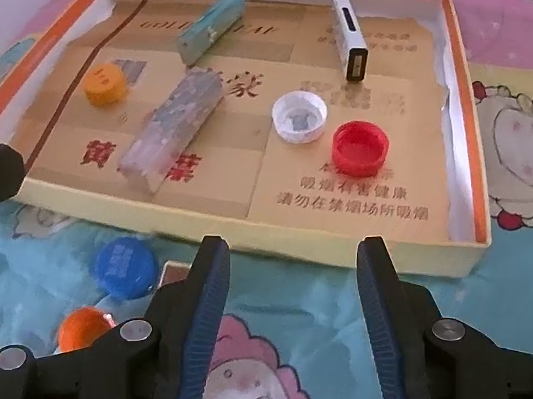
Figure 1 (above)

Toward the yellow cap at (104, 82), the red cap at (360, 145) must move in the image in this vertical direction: up.
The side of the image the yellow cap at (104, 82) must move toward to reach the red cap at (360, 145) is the right.
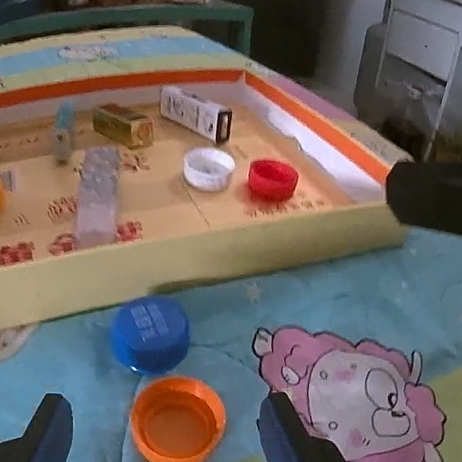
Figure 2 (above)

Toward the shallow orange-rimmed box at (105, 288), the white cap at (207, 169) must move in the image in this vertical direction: down.
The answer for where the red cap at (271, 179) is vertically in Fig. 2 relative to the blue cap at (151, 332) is up.
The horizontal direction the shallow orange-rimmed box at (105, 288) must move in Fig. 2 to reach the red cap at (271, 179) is right.
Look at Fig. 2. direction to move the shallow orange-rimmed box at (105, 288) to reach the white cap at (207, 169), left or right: right
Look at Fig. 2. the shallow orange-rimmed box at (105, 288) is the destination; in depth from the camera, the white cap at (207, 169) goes closer
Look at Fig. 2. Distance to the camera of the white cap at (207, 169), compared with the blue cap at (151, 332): farther.
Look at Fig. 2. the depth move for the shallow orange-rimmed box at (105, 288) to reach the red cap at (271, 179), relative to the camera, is farther
